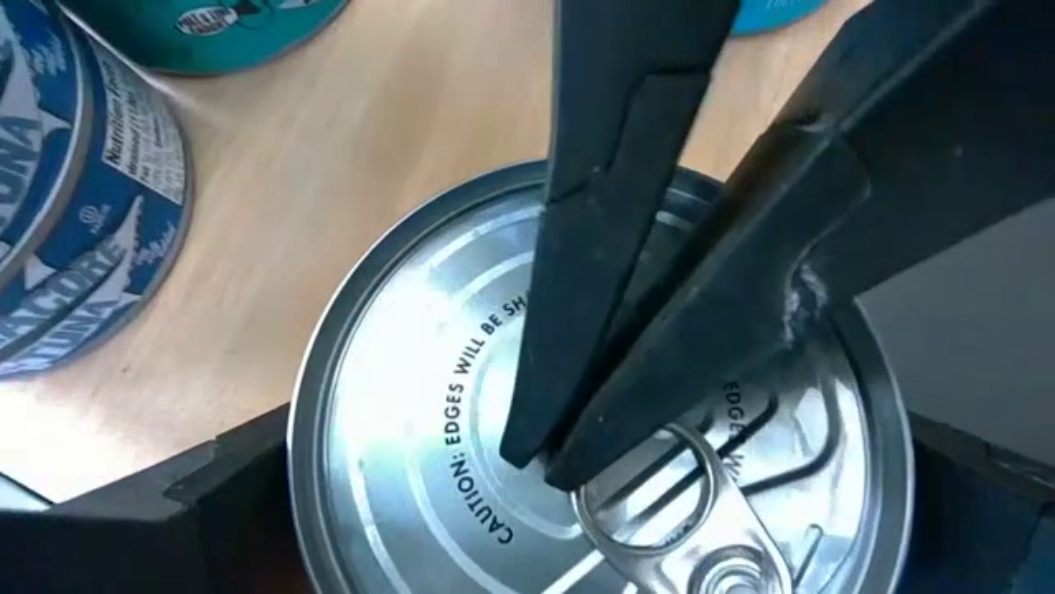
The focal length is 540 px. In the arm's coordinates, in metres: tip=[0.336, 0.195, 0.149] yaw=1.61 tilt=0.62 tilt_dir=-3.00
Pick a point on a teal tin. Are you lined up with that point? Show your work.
Teal tin: pixel (177, 35)
Where the gripper would land, going straight down: (581, 395)
Error right in the picture ~ -0.096 m
Error up in the picture ~ 0.086 m
Picture right, in the arm's axes = (cos(yaw), sin(yaw)) = (cos(1.61), sin(1.61)) = (-0.039, 0.999)
Picture up, in the arm's axes = (-sin(yaw), cos(yaw)) = (-0.999, -0.039)
Move = error right * picture right + error up * picture up = -0.096 * (-0.039, 0.999) + 0.086 * (-0.999, -0.039) = (-0.082, -0.099) m
Goal = tip + move = (0.336, 0.195) + (-0.082, -0.099) = (0.254, 0.096) m
Distance to move = sqrt((-0.082)**2 + (-0.099)**2) = 0.129 m
Lined up (within 0.02 m)? 0.129 >= 0.02, so no
